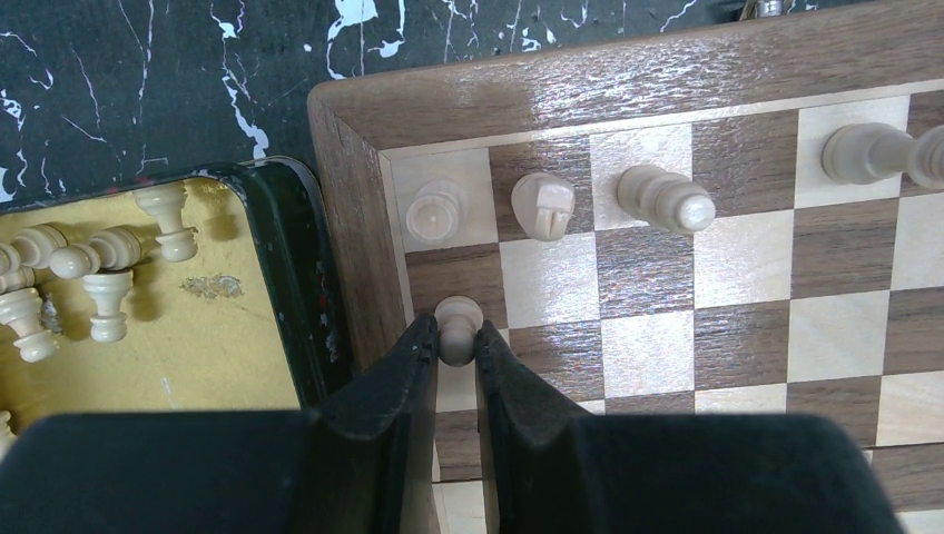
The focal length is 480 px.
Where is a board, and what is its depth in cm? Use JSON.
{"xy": [772, 314], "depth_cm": 15.6}
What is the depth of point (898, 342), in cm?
15.6
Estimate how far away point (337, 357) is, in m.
0.167
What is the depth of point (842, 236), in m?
0.148
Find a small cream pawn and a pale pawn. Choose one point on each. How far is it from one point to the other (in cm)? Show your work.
Small cream pawn: at (460, 319), depth ≈ 14.5 cm
Pale pawn: at (869, 152), depth ≈ 12.8 cm
Offset in the image plane ≈ 12.0 cm
Depth offset = 14.5 − 12.8 = 1.7 cm
Distance = √(offset in the image plane² + depth offset²) = √(12.0² + 1.7²) = 12.1 cm
